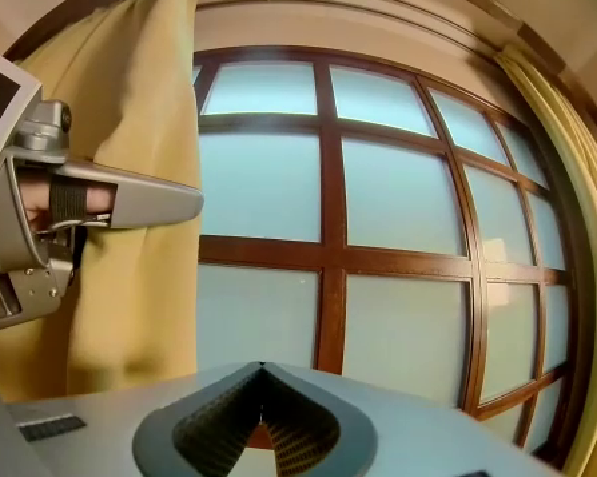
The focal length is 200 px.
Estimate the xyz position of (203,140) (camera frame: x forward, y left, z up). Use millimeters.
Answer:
(350, 180, 197)

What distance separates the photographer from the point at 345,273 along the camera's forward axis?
0.967ft

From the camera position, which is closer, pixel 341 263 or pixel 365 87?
pixel 341 263

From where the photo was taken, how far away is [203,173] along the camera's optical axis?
331 millimetres

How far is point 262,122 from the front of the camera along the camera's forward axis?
37.0 centimetres

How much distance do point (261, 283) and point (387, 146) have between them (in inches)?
14.02

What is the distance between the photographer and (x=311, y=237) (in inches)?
12.32

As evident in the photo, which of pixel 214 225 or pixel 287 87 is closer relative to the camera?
pixel 214 225

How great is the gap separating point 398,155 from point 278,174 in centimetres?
24.1

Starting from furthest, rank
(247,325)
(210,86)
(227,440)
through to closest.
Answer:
(210,86) > (247,325) > (227,440)

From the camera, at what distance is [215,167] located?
13.22 inches

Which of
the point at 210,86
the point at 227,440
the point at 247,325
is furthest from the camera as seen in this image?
the point at 210,86

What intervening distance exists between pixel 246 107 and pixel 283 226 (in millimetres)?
284

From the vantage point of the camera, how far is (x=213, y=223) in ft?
1.001

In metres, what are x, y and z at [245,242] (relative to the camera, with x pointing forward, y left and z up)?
(0.297, 0.081, -0.006)

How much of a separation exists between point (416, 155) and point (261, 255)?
367mm

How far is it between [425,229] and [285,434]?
1.195 ft

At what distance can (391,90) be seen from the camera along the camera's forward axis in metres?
0.447

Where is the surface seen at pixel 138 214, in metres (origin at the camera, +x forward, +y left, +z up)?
(0.087, 0.085, 0.015)

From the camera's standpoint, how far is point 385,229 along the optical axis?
0.328 metres

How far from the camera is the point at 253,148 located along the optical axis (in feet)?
1.158

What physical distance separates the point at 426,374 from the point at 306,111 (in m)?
0.529

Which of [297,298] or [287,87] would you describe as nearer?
[297,298]
